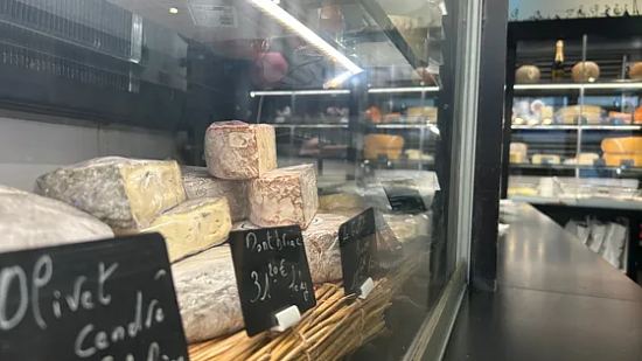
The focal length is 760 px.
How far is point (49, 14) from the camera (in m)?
1.116
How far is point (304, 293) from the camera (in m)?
0.879
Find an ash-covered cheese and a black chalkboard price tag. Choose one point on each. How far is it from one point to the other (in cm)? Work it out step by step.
Ash-covered cheese: pixel (117, 189), depth: about 77.9 cm
Black chalkboard price tag: pixel (271, 276), depth: about 80.7 cm
Gap in the image plane: about 18.0 cm
Depth gap = 80.7 - 77.9 = 2.8 cm
Straight-line distance = sqrt(gap in the image plane^2 + depth gap^2) = sqrt(18.0^2 + 2.8^2) = 18.2 cm
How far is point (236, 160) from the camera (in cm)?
106.7
